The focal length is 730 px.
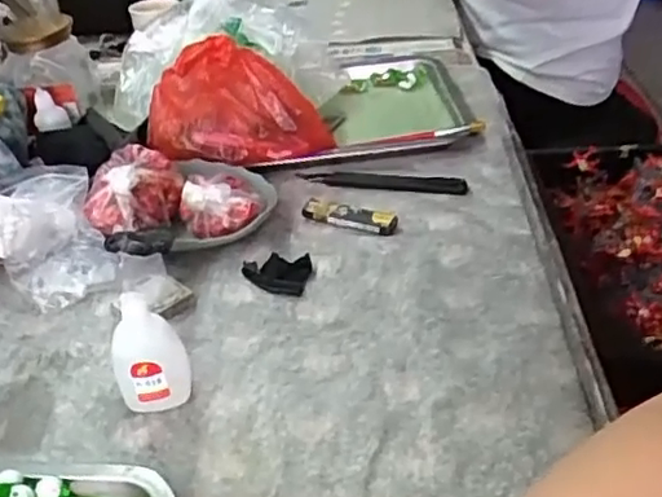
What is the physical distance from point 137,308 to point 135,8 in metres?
0.666

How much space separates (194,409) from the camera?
452 millimetres

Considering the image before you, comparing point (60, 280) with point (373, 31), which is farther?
point (373, 31)

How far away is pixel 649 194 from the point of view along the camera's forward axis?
934 millimetres

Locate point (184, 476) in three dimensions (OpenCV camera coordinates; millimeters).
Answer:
(-84, 130, 409)

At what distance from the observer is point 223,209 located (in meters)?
0.583

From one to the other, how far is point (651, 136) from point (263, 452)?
1039mm

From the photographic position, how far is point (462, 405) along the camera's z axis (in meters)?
0.434

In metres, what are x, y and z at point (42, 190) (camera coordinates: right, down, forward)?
(-0.228, -0.045, 0.567)

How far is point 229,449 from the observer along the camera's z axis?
425 millimetres

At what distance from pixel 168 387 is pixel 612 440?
24.7 centimetres

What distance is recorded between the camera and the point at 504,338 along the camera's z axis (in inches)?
18.88

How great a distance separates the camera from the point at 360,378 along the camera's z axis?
1.515ft

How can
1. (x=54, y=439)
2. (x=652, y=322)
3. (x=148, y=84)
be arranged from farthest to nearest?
(x=652, y=322), (x=148, y=84), (x=54, y=439)

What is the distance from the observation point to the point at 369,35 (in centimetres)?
95.2

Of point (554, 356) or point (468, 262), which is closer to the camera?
point (554, 356)

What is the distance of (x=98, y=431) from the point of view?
1.446 ft

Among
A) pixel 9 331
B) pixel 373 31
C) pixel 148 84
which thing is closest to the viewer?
pixel 9 331

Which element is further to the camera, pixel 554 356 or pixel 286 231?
pixel 286 231

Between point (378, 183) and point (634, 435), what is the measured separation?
347 mm

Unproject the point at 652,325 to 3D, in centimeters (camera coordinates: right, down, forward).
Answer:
(33.6, 8.2, 79.6)

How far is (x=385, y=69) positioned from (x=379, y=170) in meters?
0.192

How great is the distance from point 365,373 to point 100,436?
0.169 meters
